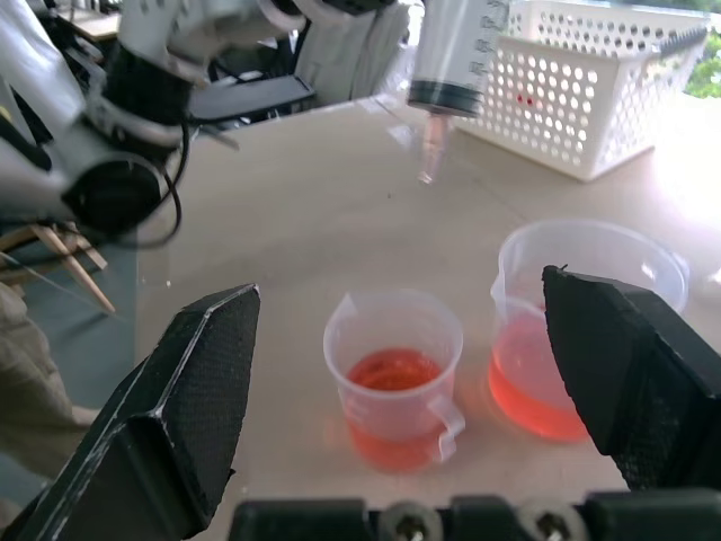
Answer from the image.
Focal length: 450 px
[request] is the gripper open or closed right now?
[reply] open
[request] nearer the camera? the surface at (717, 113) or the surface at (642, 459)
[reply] the surface at (642, 459)
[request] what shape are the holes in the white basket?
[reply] small and round
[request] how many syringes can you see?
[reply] There is one syringe in view.
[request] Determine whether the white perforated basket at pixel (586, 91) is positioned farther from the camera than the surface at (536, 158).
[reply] no
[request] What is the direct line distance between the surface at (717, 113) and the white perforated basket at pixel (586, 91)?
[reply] approximately 29.3 cm
